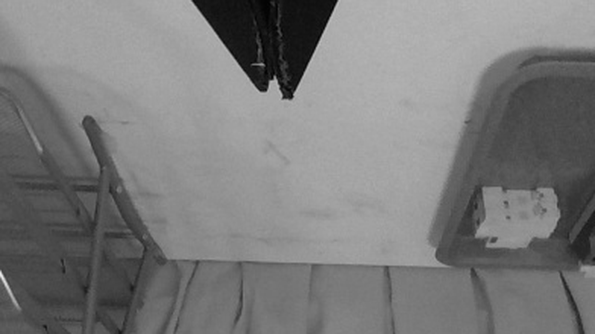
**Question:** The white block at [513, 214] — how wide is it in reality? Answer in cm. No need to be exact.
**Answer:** 9

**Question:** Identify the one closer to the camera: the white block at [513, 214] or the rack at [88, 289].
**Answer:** rack

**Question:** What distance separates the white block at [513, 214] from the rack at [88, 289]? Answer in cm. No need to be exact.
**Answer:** 41

